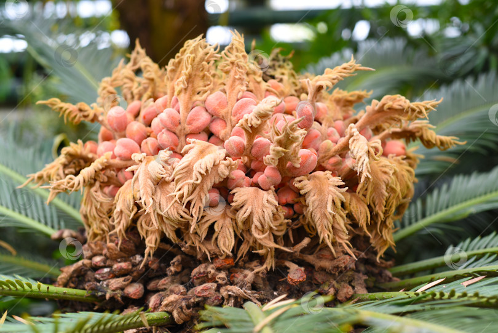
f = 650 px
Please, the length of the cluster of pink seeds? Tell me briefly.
Roughly 32.5 cm.
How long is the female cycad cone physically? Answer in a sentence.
I make the female cycad cone about 43.7 cm.
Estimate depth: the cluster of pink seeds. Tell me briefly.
66.5 cm from the camera.
